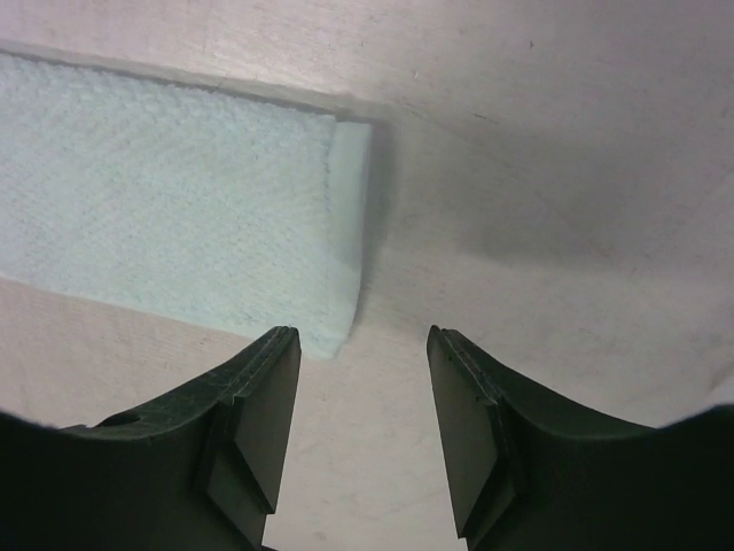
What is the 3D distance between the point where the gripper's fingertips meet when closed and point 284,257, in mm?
58

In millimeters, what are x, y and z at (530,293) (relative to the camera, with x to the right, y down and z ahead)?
(66, 8, 179)

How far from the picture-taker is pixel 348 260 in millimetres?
186

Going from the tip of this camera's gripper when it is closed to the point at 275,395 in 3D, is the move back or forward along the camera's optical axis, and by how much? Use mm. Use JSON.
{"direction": "back", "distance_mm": 31}

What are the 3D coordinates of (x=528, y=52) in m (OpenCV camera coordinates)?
(0.047, -0.064, 0.129)

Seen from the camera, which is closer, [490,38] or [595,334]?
[490,38]

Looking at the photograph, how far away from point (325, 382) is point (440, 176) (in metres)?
0.131

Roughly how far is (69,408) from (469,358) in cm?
31.4

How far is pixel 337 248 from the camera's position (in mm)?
184

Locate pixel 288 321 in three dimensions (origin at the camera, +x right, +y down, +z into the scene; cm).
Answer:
(-3.6, 2.3, 21.5)

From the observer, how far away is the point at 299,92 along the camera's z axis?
148mm

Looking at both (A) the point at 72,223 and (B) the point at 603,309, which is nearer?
(B) the point at 603,309

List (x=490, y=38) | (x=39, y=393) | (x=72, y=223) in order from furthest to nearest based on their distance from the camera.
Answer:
(x=39, y=393), (x=72, y=223), (x=490, y=38)

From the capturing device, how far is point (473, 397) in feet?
0.301

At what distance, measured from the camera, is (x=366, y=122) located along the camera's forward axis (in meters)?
0.150

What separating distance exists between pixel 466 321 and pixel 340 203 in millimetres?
75

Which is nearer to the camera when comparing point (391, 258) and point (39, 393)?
point (391, 258)

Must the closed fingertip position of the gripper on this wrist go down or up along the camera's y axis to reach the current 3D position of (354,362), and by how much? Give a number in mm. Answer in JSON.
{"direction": "down", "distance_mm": 25}

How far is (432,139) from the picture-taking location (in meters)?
0.150

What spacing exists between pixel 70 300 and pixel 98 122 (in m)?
0.115

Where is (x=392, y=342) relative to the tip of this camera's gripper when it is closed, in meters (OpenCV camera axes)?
(0.016, 0.013, 0.062)

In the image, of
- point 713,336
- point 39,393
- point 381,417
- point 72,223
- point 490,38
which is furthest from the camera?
point 39,393

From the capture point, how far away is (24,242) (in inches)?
8.48

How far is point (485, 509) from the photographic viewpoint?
0.276 feet

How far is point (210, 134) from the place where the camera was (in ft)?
0.536

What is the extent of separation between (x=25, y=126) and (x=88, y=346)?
0.134 m
